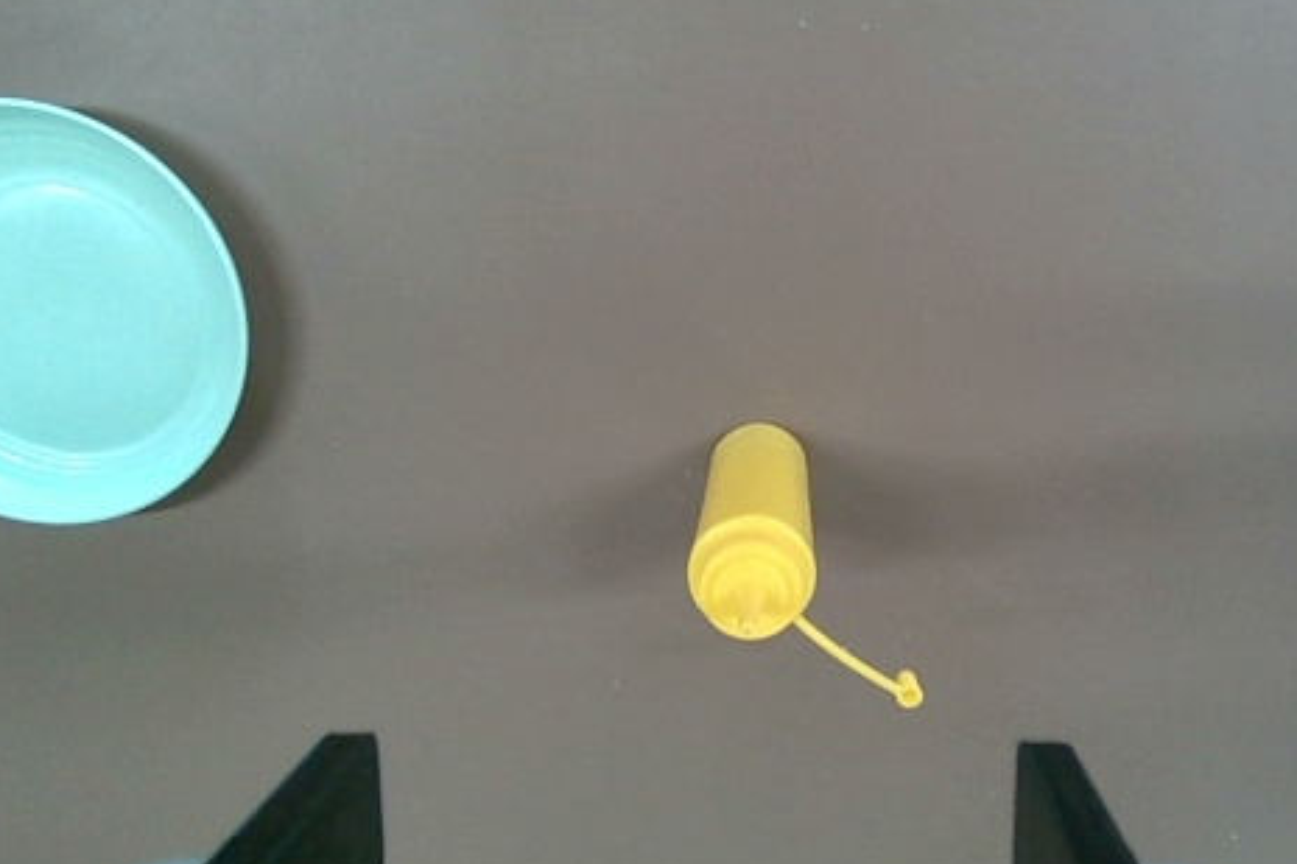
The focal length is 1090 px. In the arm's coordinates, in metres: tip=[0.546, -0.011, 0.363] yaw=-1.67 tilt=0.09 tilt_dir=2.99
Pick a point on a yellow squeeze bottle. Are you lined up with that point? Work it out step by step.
Yellow squeeze bottle: pixel (756, 532)
Going straight down, the gripper lands at: (751, 342)
Gap right in the picture ~ 0.003 m
Gap up in the picture ~ -0.043 m
Picture right, in the arm's axes = (cos(yaw), sin(yaw)) = (cos(-1.67), sin(-1.67)) = (-0.099, -0.995)
Picture up, in the arm's axes = (-sin(yaw), cos(yaw)) = (0.995, -0.099)
Move = gap right * picture right + gap up * picture up = 0.003 * (-0.099, -0.995) + (-0.043) * (0.995, -0.099) = (-0.043, 0.001) m
New position = tip + move = (0.546, -0.011) + (-0.043, 0.001) = (0.503, -0.010) m
Length of the move = sqrt((-0.043)**2 + 0.001**2) = 0.043 m
Lined up (within 0.02 m)? 0.043 >= 0.02, so no
